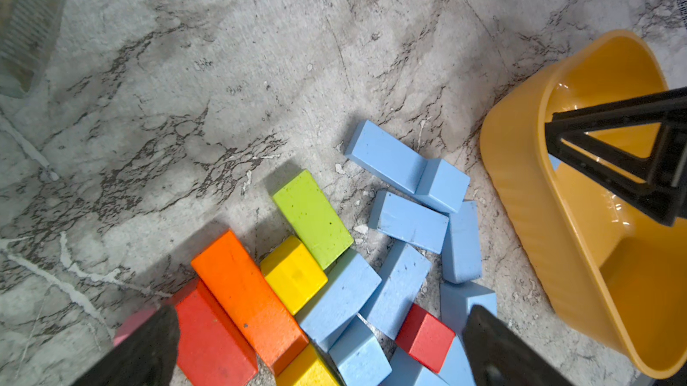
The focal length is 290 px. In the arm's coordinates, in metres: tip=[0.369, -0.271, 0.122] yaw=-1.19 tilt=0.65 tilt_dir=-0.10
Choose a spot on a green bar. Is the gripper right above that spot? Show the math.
Green bar: at (300, 199)
Spot straight below the gripper: (267, 253)
Offset right in the picture: about 0.022 m
Offset up in the picture: about 0.032 m
Picture right, in the arm's axes = (cos(yaw), sin(yaw)) = (cos(-1.19), sin(-1.19)) = (0.372, -0.928)
Picture up, in the arm's axes = (-sin(yaw), cos(yaw)) = (0.928, 0.372)
Move = offset right * picture right + offset up * picture up = 0.022 * (0.372, -0.928) + 0.032 * (0.928, 0.372) = (0.038, -0.009) m
Target = tip + move = (0.369, -0.271) + (0.038, -0.009) = (0.407, -0.280) m
Length of the move = sqrt(0.038^2 + (-0.009)^2) = 0.039 m
Lined up (within 0.02 m)? 0.039 >= 0.02, so no
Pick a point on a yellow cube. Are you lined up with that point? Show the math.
Yellow cube: at (294, 274)
Spot straight below the gripper: (267, 253)
Offset right in the picture: about 0.015 m
Offset up in the picture: about -0.009 m
Picture right, in the arm's axes = (cos(yaw), sin(yaw)) = (cos(-1.19), sin(-1.19)) = (0.372, -0.928)
Picture up, in the arm's axes = (-sin(yaw), cos(yaw)) = (0.928, 0.372)
Move = offset right * picture right + offset up * picture up = 0.015 * (0.372, -0.928) + (-0.009) * (0.928, 0.372) = (-0.003, -0.017) m
Target = tip + move = (0.369, -0.271) + (-0.003, -0.017) = (0.366, -0.288) m
Length of the move = sqrt((-0.003)^2 + (-0.017)^2) = 0.017 m
Lined up (within 0.02 m)? 0.017 < 0.02, so yes
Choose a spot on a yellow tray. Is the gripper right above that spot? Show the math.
Yellow tray: at (631, 274)
Spot straight below the gripper: (267, 253)
Offset right in the picture: about 0.365 m
Offset up in the picture: about -0.046 m
Picture right, in the arm's axes = (cos(yaw), sin(yaw)) = (cos(-1.19), sin(-1.19)) = (0.372, -0.928)
Picture up, in the arm's axes = (-sin(yaw), cos(yaw)) = (0.928, 0.372)
Move = offset right * picture right + offset up * picture up = 0.365 * (0.372, -0.928) + (-0.046) * (0.928, 0.372) = (0.093, -0.356) m
Target = tip + move = (0.369, -0.271) + (0.093, -0.356) = (0.462, -0.627) m
Length of the move = sqrt(0.093^2 + (-0.356)^2) = 0.368 m
Lined up (within 0.02 m)? 0.368 >= 0.02, so no
